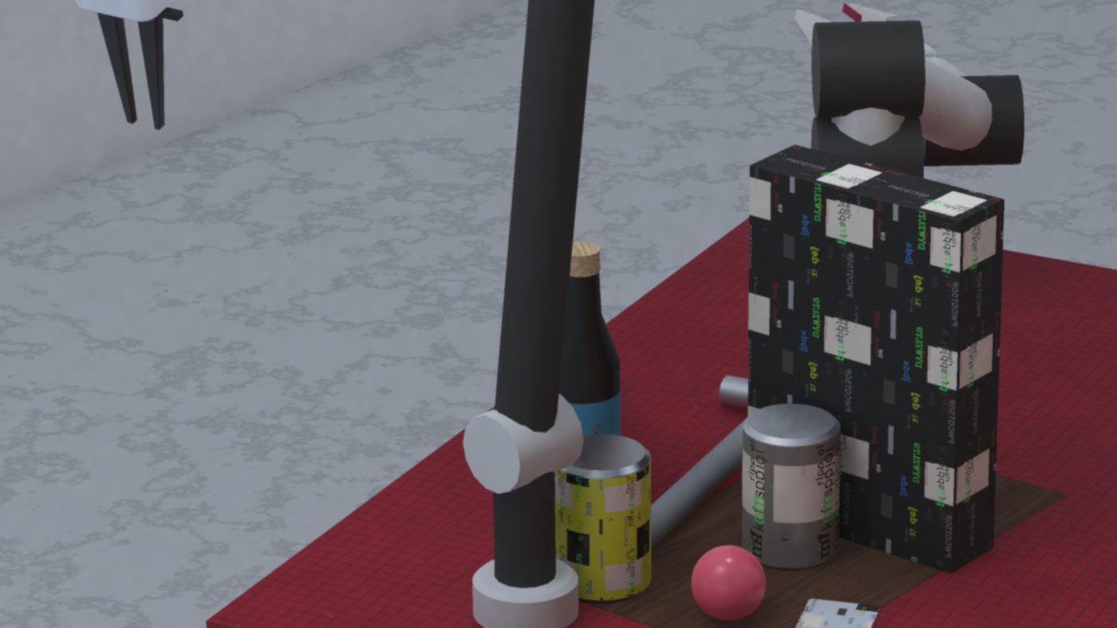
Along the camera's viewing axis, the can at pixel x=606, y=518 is 3.15 metres out.
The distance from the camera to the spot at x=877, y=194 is 3.16 metres.
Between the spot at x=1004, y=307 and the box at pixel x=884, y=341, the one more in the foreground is the box at pixel x=884, y=341.
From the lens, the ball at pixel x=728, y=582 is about 3.12 metres away.
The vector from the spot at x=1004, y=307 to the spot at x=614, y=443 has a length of 0.64 metres.
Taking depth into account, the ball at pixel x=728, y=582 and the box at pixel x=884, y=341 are 0.23 metres apart.
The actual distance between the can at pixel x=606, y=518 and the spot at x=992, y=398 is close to 0.31 metres.
